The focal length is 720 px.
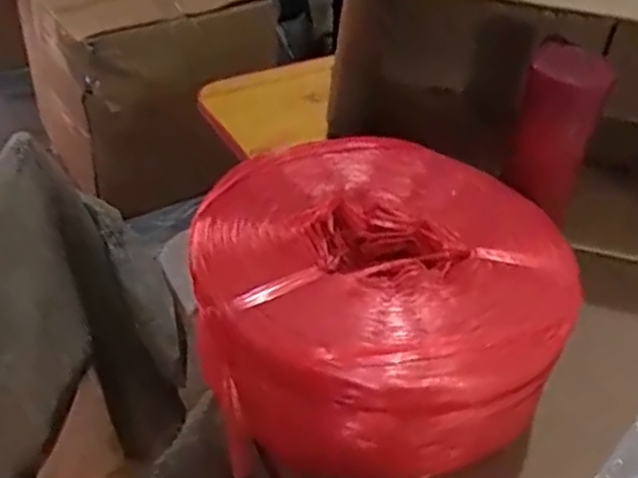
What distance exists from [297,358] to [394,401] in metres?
0.070

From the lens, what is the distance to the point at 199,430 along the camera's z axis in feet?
2.009

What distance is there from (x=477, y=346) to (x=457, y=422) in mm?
54

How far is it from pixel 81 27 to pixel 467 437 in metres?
1.380

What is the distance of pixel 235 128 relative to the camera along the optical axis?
3.291ft

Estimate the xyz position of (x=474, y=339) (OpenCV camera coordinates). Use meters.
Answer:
(0.105, 0.068, 0.487)

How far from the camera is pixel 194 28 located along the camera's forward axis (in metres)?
1.492

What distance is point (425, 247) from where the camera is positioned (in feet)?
1.897

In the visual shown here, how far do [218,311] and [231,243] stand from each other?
3.09 inches

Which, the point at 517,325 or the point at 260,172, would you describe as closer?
the point at 517,325

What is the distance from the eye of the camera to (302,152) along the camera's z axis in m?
0.634

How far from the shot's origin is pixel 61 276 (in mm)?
901

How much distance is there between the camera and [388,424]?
0.489 metres

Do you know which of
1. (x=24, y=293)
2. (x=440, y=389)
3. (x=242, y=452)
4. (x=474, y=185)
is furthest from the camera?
(x=24, y=293)

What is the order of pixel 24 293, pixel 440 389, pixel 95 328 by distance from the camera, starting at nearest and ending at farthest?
pixel 440 389 < pixel 24 293 < pixel 95 328

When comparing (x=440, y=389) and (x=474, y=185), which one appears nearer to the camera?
(x=440, y=389)

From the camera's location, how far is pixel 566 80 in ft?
1.887

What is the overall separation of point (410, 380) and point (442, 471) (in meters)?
0.116

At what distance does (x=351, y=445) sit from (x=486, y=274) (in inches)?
6.36

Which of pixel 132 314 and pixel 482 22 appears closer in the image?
pixel 482 22

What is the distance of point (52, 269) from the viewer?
0.882 meters

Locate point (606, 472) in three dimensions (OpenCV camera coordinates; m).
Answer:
(0.199, 0.162, 0.496)

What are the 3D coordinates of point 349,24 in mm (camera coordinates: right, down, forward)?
(30, -210, 715)
